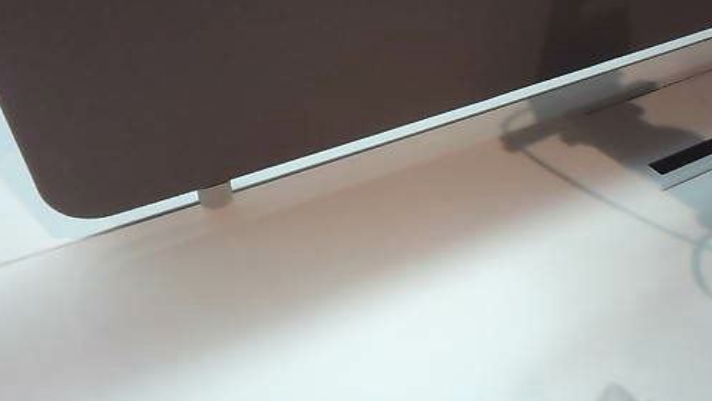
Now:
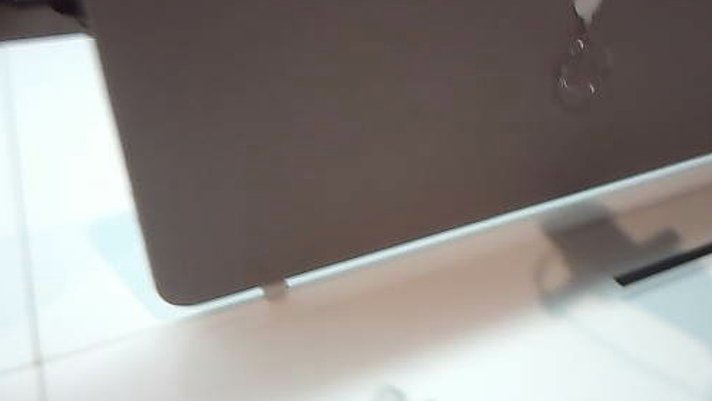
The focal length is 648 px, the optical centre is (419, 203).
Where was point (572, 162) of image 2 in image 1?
[587, 26]
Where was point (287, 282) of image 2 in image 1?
[231, 185]
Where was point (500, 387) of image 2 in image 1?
[511, 309]
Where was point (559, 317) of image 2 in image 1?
[577, 218]
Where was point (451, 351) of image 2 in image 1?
[446, 266]
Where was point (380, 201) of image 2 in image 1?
[346, 73]
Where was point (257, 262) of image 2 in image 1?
[182, 158]
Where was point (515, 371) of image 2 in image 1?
[528, 288]
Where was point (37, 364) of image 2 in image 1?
out of view
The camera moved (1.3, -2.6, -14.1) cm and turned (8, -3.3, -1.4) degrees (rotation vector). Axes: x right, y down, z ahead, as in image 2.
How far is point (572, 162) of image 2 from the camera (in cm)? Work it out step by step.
In image 1: (587, 26)
Lens distortion: small
Without the rotation = (587, 26) rotated by (-8, 3.3, 1.4) degrees = (625, 123)
Parallax in x = 625 − 572 = 53 px
Pixels from centre = 625 − 419 = 206 px
Depth = (focal length × move right − pixels from centre × move ahead) ÷ parallax = (648 × 1.3 − 206 × (-14.1)) ÷ 53 = (842.4 − (-2904.6)) ÷ 53 = 3747 ÷ 53 = 70.7 cm
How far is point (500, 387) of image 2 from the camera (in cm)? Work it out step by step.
In image 1: (511, 309)
Lens distortion: small
Without the rotation = (511, 309) rotated by (-8, 3.3, 1.4) degrees = (549, 409)
Parallax in x = 549 − 500 = 49 px
Pixels from centre = 549 − 419 = 130 px
Depth = (focal length × move right − pixels from centre × move ahead) ÷ parallax = (648 × 1.3 − 130 × (-14.1)) ÷ 49 = (842.4 − (-1833)) ÷ 49 = 2675.4 ÷ 49 = 54.6 cm
